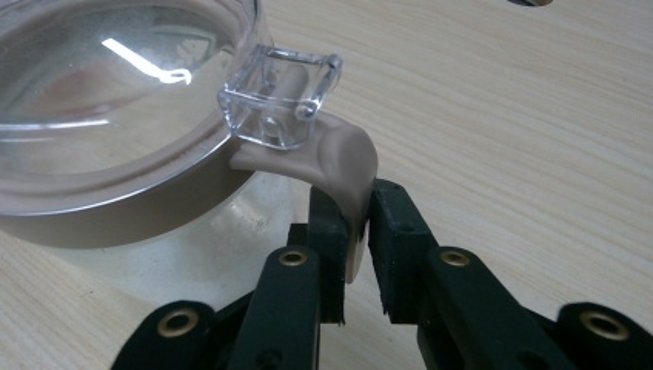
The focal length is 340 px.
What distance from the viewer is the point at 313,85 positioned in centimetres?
8.4

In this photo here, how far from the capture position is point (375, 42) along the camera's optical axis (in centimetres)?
23.6

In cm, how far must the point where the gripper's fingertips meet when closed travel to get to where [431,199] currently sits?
7.1

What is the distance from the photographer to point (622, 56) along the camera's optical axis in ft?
0.768

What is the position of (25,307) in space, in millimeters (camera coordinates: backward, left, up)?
(-137, 123, -50)

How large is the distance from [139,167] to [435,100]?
174 millimetres

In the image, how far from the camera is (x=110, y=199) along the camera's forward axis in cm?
7.7

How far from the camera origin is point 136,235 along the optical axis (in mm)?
88

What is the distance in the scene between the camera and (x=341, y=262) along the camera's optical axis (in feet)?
0.253

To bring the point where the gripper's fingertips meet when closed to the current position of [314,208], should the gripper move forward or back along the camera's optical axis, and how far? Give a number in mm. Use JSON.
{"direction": "back", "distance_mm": 26}

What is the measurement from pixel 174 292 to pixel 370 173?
0.324 feet

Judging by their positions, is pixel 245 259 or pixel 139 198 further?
pixel 245 259

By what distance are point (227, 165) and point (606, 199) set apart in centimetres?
18.8

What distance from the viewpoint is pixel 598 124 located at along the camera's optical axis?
19.8cm

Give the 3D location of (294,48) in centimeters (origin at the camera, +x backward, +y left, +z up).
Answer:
(-23.0, 2.1, 9.4)

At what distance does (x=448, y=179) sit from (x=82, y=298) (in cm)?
17.7

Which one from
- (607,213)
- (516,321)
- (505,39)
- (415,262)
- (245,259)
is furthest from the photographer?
(505,39)

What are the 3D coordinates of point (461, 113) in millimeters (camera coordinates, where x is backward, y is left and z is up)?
(-201, -81, 43)

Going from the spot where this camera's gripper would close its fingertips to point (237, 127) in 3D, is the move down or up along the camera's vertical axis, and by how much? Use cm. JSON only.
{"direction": "up", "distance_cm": 2.1}

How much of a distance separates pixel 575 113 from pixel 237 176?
0.694 ft

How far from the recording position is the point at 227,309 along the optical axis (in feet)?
0.214

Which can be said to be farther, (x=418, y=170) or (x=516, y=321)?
(x=418, y=170)

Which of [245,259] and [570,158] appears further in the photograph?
[570,158]

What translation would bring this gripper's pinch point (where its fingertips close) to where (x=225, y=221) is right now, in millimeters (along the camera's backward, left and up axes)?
(-31, 52, -9)

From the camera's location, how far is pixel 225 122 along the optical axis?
8.5 cm

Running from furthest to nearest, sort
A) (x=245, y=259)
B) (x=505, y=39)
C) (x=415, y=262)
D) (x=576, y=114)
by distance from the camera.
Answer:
(x=505, y=39)
(x=576, y=114)
(x=245, y=259)
(x=415, y=262)
